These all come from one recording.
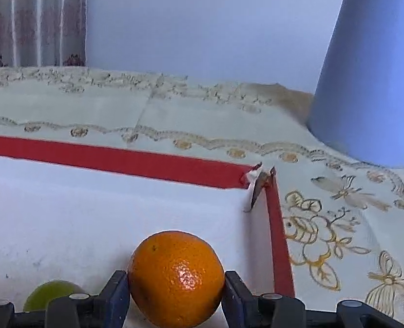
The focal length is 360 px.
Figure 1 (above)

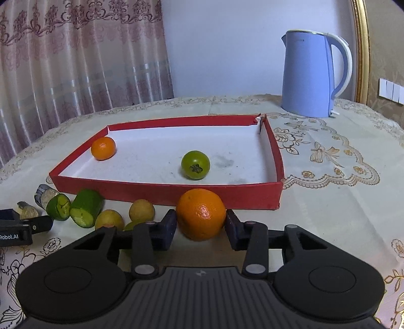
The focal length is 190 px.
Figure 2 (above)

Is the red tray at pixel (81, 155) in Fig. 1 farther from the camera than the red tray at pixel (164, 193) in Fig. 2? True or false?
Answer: true
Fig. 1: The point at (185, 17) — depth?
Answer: approximately 104.8 cm
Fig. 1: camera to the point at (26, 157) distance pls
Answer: approximately 24.8 cm
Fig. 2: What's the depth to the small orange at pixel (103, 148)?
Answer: approximately 28.9 cm
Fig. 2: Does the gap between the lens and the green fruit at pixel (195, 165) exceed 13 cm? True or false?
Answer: true
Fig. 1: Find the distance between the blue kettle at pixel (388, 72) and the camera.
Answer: approximately 34.9 cm
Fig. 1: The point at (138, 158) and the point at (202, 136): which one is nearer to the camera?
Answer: the point at (138, 158)
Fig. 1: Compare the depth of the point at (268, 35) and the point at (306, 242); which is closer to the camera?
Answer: the point at (306, 242)
